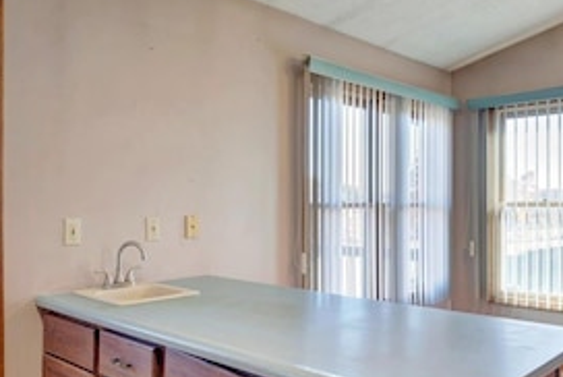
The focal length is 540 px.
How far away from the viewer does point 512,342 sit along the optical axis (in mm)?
1420

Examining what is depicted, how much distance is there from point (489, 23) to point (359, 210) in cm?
173

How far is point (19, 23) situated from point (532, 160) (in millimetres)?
3851

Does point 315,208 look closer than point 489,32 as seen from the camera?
Yes

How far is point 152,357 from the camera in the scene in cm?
162

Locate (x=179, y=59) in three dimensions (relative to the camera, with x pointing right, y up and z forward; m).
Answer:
(-0.51, 0.63, 2.65)

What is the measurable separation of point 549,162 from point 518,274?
3.09 ft

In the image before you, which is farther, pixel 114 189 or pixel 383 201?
pixel 383 201

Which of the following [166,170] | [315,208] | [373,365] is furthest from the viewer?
[315,208]

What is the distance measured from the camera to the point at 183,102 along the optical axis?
2.66 metres

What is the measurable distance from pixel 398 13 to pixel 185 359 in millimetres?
2758

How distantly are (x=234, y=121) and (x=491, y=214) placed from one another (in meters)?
2.69

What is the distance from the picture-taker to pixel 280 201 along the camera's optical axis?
3142 millimetres

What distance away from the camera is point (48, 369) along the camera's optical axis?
208 centimetres

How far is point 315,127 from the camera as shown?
129 inches

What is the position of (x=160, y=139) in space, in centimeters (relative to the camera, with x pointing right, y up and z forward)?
(-58, 23, 256)

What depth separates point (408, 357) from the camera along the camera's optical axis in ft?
4.18

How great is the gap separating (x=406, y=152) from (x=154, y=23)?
7.31ft

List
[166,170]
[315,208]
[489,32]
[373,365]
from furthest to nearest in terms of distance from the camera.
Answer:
1. [489,32]
2. [315,208]
3. [166,170]
4. [373,365]

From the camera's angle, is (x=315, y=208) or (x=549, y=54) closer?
(x=315, y=208)

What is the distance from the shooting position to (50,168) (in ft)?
7.09

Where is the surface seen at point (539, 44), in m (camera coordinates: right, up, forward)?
(2.05, 1.14, 4.39)

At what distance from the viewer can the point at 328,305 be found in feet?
6.35
